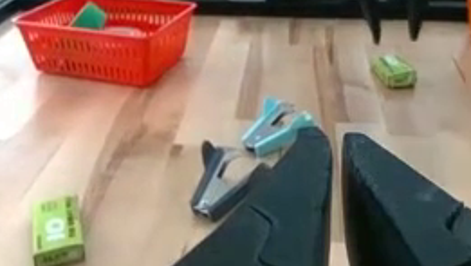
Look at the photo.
Prompt: For a 40 millimetres opening, is the yellow-green staple box at (58,232) narrow enough? (Y/N)
Response: Y.

Prompt: Tell me the distance from the camera to the teal staple remover at (271,133). In millimetres, please. No need to be exact. Spell it out.
Response: Four hundred sixty-nine millimetres.

